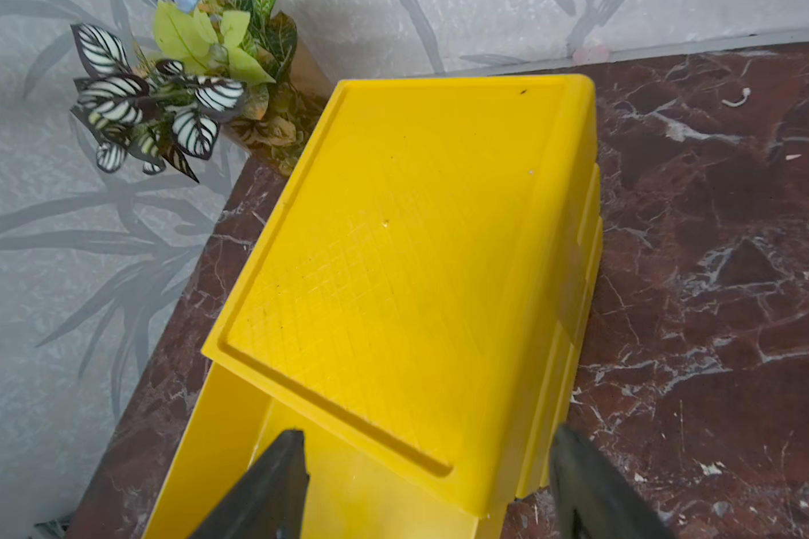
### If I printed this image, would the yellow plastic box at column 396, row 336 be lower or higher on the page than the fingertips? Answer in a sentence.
In the image, the yellow plastic box at column 396, row 336 appears higher than the fingertips.

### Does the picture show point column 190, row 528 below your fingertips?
Yes.

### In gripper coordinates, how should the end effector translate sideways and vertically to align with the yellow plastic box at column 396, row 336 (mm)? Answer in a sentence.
Move the gripper 17 mm to the left and 43 mm down.

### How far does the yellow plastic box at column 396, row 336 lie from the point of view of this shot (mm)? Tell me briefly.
About 192 mm.

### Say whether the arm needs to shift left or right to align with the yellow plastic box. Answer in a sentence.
It's left for the yellow plastic box.

